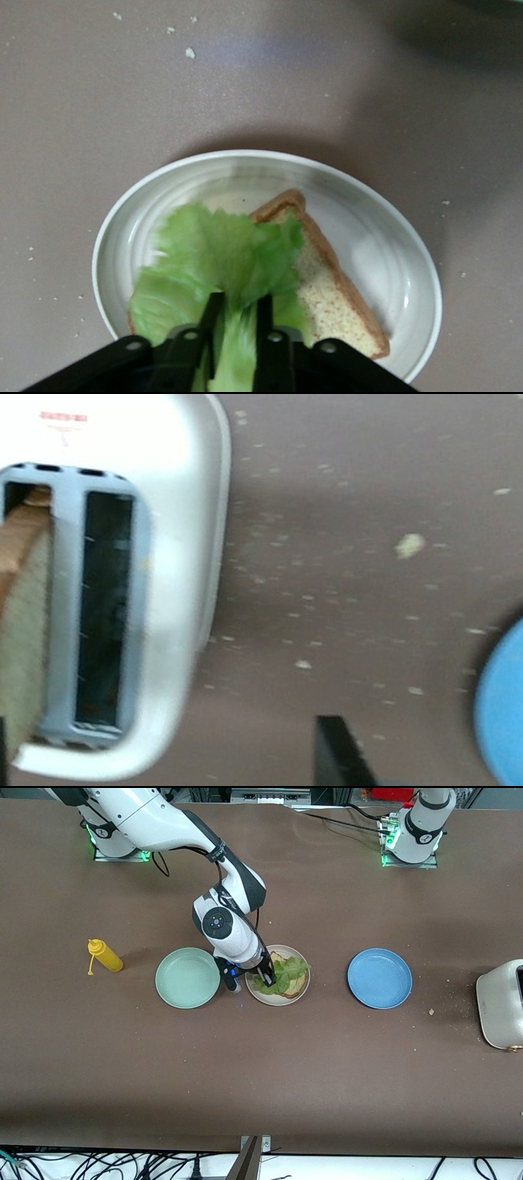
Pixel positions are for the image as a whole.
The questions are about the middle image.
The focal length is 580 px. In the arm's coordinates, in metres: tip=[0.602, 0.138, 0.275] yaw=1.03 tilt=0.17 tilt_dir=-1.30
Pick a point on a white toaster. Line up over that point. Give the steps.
White toaster: pixel (163, 462)
Going straight down, the gripper lands at: (210, 571)
Error right in the image ≈ -0.019 m
Error up in the image ≈ 0.062 m
Image right, in the arm's axes = (cos(yaw), sin(yaw)) = (cos(1.03), sin(1.03)) = (0.515, 0.857)
Image up, in the arm's axes = (-sin(yaw), cos(yaw)) = (-0.857, 0.515)
Move = error right × image right + error up × image up = -0.019 × (0.515, 0.857) + 0.062 × (-0.857, 0.515) = (-0.063, 0.016) m
Goal = tip + move = (0.602, 0.138) + (-0.063, 0.016) = (0.539, 0.154) m
Distance to move = √((-0.063)² + 0.016²) = 0.065 m
Lined up already (within 0.02 m)? 0.065 ≥ 0.02, so no
